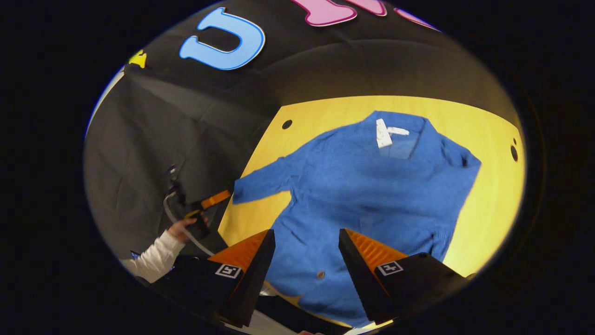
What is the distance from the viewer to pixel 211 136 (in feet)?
2.385

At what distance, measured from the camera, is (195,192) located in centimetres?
76.2

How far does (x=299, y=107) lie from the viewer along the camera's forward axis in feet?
1.966

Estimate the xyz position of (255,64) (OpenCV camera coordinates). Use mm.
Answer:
(-137, -388, 346)

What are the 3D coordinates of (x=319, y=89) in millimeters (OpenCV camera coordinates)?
(71, -324, 444)

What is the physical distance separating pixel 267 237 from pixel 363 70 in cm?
44.5

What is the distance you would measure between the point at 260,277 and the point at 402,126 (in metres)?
0.406

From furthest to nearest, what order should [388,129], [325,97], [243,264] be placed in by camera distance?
[325,97], [388,129], [243,264]

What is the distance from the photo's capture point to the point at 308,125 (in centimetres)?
51.2

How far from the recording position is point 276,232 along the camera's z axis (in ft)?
1.290

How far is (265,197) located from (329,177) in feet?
0.795

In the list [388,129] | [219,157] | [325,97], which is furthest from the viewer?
[219,157]

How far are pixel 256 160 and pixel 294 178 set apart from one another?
10.89 inches

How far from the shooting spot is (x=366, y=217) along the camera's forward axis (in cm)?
26.5

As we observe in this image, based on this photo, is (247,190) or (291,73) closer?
(291,73)

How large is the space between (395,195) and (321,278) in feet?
0.823

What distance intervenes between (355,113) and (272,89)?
345 mm

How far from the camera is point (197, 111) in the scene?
61.9cm

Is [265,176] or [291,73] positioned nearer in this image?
[291,73]

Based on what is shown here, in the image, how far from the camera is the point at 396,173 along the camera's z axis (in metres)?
0.257

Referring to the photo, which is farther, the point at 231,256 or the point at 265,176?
the point at 265,176

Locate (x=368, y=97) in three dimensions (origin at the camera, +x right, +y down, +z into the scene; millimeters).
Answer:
(228, -269, 391)

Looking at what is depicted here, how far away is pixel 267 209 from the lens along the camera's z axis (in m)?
0.465
